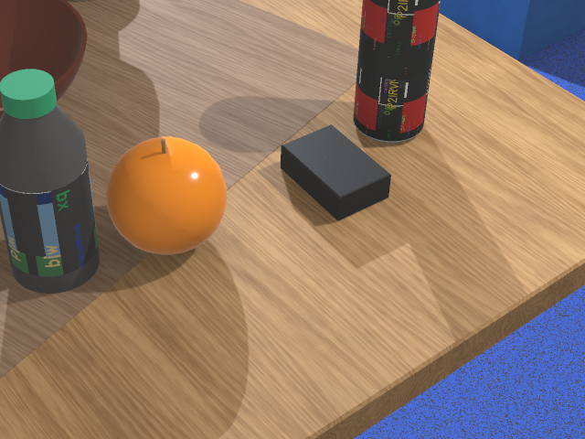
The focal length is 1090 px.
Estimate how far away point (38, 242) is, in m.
0.65
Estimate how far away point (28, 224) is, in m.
0.65
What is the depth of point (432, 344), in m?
0.66
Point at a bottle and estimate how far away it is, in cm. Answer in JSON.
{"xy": [45, 187], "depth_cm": 62.7}
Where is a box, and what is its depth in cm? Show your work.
Location: (335, 172)
Opposite edges: (299, 138), (371, 204)
Size in the image = √((371 − 299)² + (204 − 138)²) = 98 px
Real size ≈ 7.1 cm
Depth = focal length × real size / size in the image = 1090 × 7.1 / 98 = 79.0 cm
